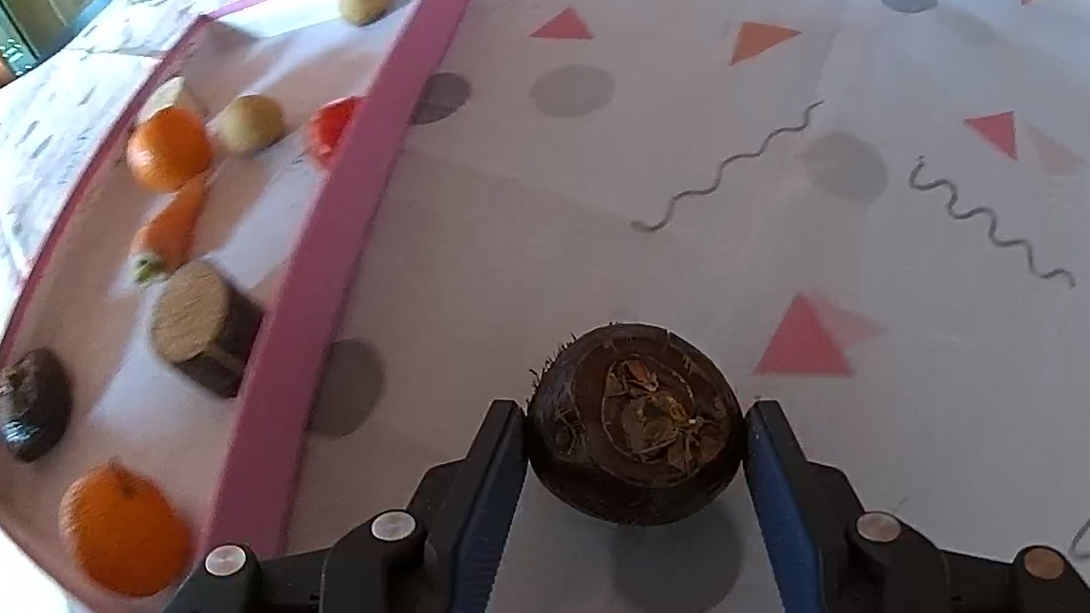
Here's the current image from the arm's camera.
In terms of distance from the viewer, the tomato at column 326, row 125 is, compared with the dark round fruit at column 633, row 425, farther.
Pushing the carrot to the dark round fruit at column 633, row 425 moves it, in depth from the camera, closer
Carrying the dark round fruit at column 633, row 425 to the pink-rimmed tray at column 285, row 224 means a horizontal move to the left in the frame.
compared to the tomato at column 326, row 125, the carrot is more to the left in this shot.
Vertical direction of the tomato at column 326, row 125 from the carrot in the frame: up
the depth move for the pink-rimmed tray at column 285, row 224 to reach the dark round fruit at column 633, row 425, relative to the camera, is closer
Looking at the image, the dark round fruit at column 633, row 425 is positioned relative to the pink-rimmed tray at column 285, row 224 in this vertical direction: down.
